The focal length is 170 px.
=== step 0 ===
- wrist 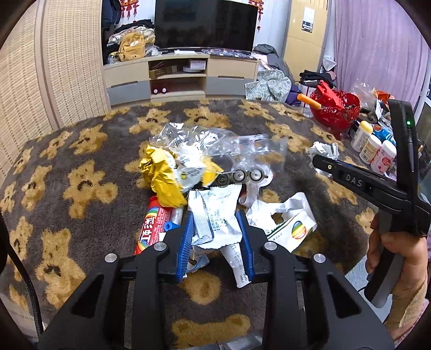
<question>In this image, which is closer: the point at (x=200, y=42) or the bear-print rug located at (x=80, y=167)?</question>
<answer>The bear-print rug located at (x=80, y=167).</answer>
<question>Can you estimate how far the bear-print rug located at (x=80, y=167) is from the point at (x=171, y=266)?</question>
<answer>0.306 m.</answer>
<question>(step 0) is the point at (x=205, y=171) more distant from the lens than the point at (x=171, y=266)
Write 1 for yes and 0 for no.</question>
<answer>1</answer>
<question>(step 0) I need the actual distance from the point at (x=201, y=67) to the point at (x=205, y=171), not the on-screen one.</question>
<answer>1.434 m.</answer>
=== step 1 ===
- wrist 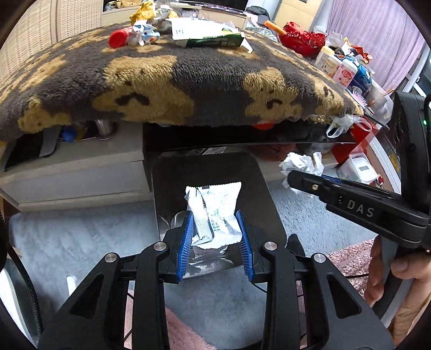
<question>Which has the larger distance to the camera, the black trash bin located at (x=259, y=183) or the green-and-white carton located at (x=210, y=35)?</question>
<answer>The black trash bin.</answer>
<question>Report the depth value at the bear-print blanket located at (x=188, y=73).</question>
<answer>0.157 m.</answer>
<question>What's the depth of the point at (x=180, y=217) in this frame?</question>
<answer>0.224 m.</answer>
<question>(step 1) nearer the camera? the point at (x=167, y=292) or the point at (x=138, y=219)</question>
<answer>The point at (x=167, y=292).</answer>
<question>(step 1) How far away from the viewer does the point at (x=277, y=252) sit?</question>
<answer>0.072 m.</answer>
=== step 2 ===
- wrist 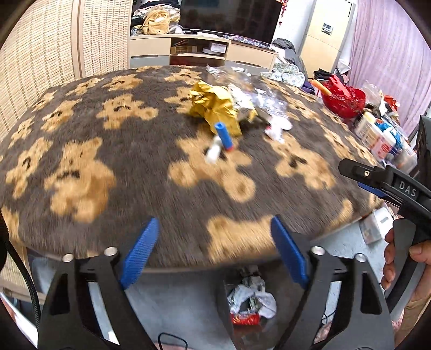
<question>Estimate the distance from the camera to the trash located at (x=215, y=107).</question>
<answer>0.202 m.</answer>
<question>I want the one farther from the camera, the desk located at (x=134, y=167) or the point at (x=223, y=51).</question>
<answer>The point at (x=223, y=51).</answer>
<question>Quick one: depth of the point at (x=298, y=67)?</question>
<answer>1.419 m.</answer>
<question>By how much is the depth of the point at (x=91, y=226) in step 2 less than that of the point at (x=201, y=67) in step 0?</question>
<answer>1.137 m.</answer>
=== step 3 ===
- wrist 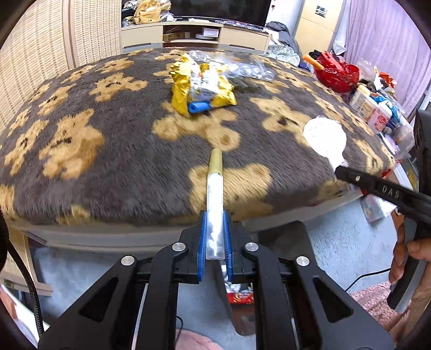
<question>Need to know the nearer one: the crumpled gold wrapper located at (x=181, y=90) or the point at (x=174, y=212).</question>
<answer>The point at (x=174, y=212).</answer>
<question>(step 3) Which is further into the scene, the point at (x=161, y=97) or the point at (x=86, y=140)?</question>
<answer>The point at (x=161, y=97).</answer>
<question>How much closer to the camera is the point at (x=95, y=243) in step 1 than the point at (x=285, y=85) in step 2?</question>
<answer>0.191 m.</answer>
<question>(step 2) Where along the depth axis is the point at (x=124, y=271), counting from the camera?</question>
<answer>0.057 m.</answer>
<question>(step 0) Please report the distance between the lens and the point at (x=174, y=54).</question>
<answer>1.145 m.</answer>
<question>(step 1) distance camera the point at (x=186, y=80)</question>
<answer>0.162 m.</answer>
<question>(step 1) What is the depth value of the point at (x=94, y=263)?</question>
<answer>0.313 m.</answer>
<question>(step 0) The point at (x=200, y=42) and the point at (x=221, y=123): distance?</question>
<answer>1.561 m.</answer>
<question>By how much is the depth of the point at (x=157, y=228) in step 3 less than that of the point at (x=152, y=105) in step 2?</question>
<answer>0.117 m.</answer>
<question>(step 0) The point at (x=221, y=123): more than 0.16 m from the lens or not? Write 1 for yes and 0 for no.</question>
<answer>1</answer>
